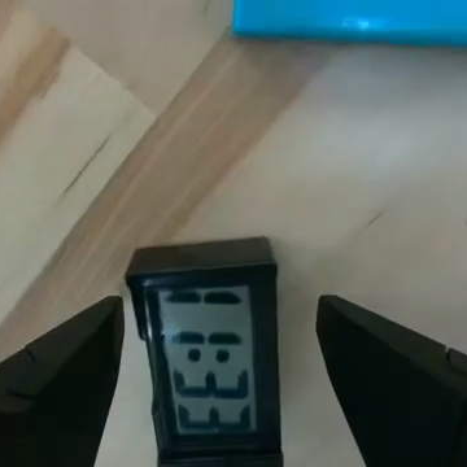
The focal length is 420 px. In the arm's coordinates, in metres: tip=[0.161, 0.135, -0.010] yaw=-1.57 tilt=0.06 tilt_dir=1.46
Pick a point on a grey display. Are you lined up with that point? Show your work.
Grey display: pixel (214, 354)
Where the gripper would land: (224, 310)
Error right in the image ≈ -0.002 m
Error up in the image ≈ -0.001 m
Image right, in the arm's axes = (cos(yaw), sin(yaw)) = (cos(-1.57), sin(-1.57)) = (0.001, -1.000)
Image up, in the arm's axes = (-sin(yaw), cos(yaw)) = (1.000, 0.001)
Move = error right * image right + error up * image up = -0.002 * (0.001, -1.000) + (-0.001) * (1.000, 0.001) = (-0.001, 0.002) m
New position = tip + move = (0.161, 0.135) + (-0.001, 0.002) = (0.160, 0.137) m
Length of the move = sqrt((-0.001)^2 + 0.002^2) = 0.002 m
Lined up (within 0.02 m)? 0.002 < 0.02, so yes
